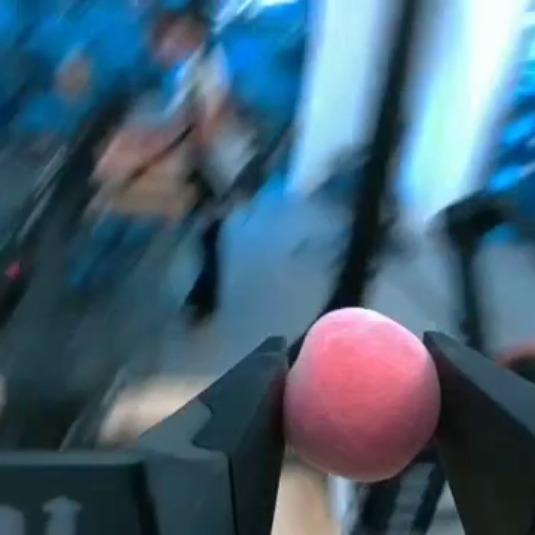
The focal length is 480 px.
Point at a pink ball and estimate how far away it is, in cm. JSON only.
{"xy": [360, 393], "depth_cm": 8.9}
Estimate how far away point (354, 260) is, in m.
0.58
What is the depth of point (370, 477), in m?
0.09
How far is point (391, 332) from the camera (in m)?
0.10
